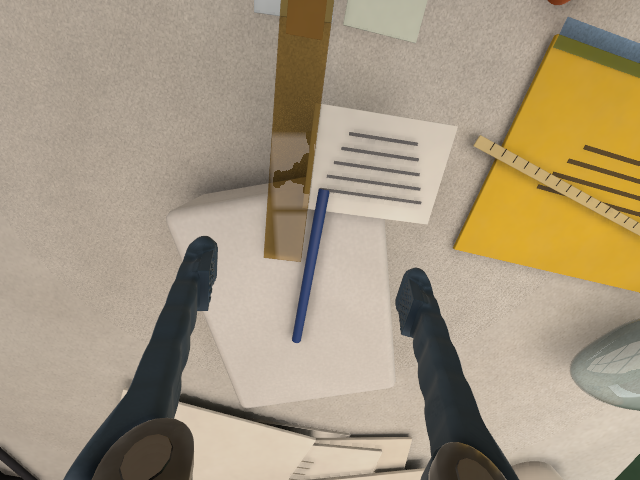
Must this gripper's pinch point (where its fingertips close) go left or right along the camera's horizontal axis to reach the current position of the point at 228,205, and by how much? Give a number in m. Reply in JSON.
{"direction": "left", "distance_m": 0.123}

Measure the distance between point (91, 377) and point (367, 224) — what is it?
2.625 feet

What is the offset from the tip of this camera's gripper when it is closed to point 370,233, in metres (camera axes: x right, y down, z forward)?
(0.080, -0.032, 0.196)

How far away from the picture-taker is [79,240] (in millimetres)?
508

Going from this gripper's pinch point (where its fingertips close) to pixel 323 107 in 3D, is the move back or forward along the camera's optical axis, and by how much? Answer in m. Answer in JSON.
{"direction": "forward", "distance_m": 0.126}

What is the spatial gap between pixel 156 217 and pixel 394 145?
45.8 cm

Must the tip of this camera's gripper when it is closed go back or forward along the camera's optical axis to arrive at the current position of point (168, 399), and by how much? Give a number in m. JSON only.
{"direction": "back", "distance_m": 0.104}

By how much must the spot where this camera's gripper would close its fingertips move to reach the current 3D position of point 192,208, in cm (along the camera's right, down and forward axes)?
(-17.6, -6.7, 18.3)

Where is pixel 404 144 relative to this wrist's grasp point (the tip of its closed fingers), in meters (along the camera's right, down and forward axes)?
(0.113, -0.143, 0.144)

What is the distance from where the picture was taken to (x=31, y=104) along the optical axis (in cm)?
41.9

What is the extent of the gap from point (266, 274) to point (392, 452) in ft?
2.508

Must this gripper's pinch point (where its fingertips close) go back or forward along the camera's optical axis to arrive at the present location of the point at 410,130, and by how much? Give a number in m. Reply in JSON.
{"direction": "forward", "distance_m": 0.138}

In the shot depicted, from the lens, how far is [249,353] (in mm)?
448

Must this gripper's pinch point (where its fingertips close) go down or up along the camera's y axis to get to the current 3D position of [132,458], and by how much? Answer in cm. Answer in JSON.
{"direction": "down", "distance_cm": 2.3}

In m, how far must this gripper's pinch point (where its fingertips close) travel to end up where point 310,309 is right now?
0.260

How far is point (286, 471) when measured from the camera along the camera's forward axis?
75.8 centimetres

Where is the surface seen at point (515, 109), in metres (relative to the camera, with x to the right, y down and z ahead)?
(0.345, -0.230, 0.444)

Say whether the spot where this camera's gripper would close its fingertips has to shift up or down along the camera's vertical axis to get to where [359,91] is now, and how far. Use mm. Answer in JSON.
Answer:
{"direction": "up", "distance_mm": 274}

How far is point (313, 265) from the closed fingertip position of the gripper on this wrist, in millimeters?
197

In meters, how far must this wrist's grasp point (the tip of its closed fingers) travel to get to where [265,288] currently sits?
0.245
